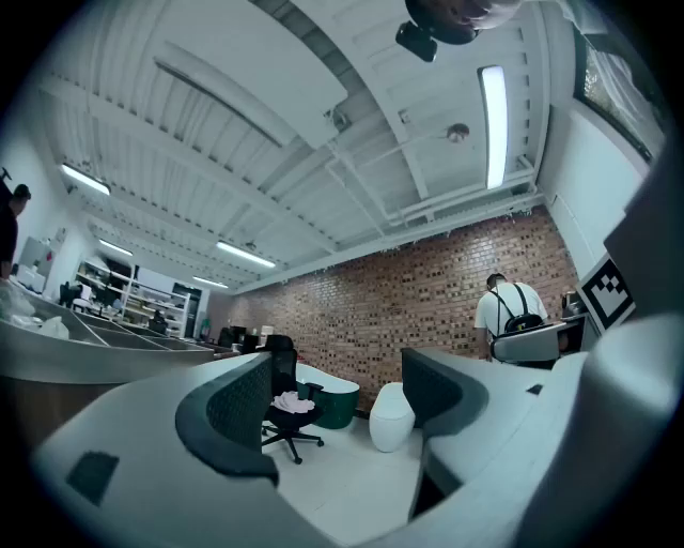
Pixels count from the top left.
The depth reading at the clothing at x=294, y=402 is 130 centimetres.
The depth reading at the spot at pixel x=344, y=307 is 262 centimetres.
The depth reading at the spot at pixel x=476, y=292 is 157 centimetres.
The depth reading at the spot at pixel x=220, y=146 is 128 centimetres.
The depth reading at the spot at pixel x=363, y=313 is 239 centimetres.
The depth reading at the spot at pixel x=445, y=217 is 205 centimetres.
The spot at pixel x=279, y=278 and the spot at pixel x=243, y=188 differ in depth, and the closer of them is the spot at pixel x=243, y=188.
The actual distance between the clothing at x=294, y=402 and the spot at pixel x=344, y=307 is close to 159 centimetres.
